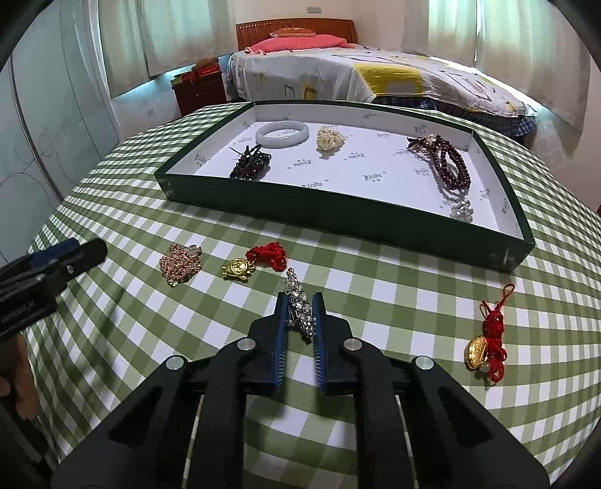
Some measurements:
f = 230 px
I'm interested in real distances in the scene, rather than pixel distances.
The segment joining the spot at pixel (267, 192) and the spot at pixel (251, 436) has a length of 14.9 cm.
Measured from the camera, the spot at pixel (366, 325) is 12.0 cm away.
From where the picture was taken, the spot at pixel (421, 292) is about 12.9 cm away.
The camera is separated from the spot at pixel (419, 119) by 24.7 cm.
By my estimate, the spot at pixel (267, 192) is 15.7 cm from the camera.
The spot at pixel (360, 342) appears at a camera distance of 7.7 cm.
